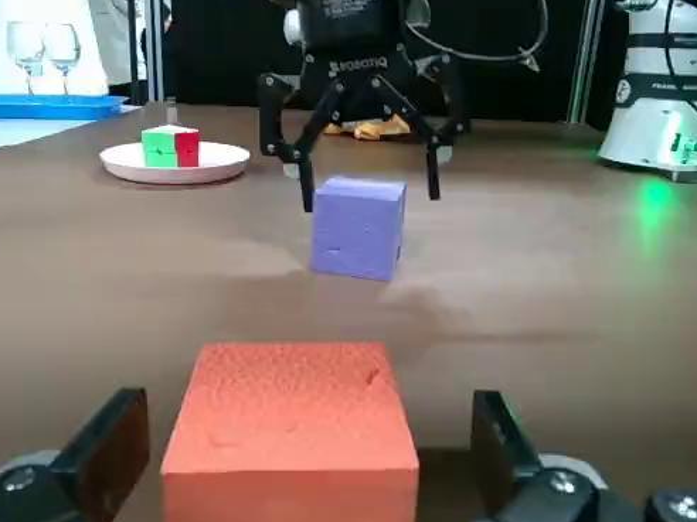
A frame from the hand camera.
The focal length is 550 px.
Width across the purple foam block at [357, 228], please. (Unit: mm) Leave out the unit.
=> 65
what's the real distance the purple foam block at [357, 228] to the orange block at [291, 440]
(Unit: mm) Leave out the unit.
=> 259
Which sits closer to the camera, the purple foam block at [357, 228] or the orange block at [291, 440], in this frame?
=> orange block
